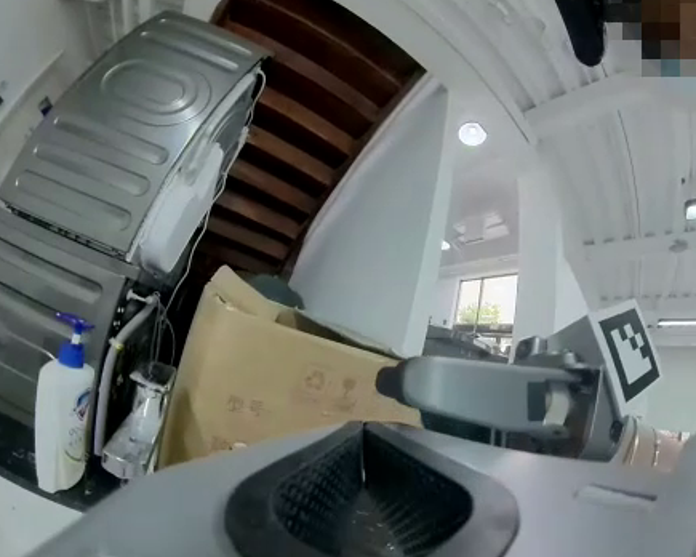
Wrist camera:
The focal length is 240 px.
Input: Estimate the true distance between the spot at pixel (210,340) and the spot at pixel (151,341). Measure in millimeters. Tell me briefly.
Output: Somewhere around 655 millimetres.
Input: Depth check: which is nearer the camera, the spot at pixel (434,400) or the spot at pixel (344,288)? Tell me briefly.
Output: The spot at pixel (434,400) is closer to the camera.
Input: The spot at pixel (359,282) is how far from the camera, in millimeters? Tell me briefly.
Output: Estimated at 1207 millimetres.
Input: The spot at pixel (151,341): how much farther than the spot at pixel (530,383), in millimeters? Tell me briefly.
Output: Depth difference is 618 millimetres.
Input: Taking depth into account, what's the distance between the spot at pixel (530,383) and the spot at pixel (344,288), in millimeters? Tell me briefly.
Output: approx 1223 millimetres
